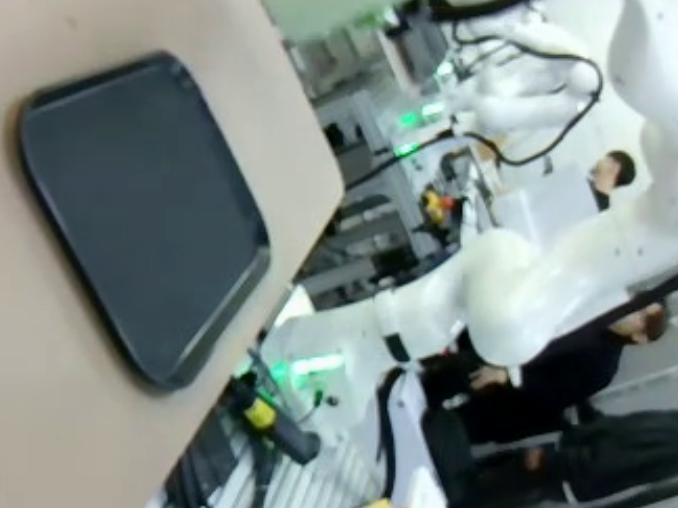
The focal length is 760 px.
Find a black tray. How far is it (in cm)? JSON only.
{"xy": [141, 191], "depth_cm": 67.1}
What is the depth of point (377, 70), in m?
2.656
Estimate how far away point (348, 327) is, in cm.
111.3
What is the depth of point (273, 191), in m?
0.946
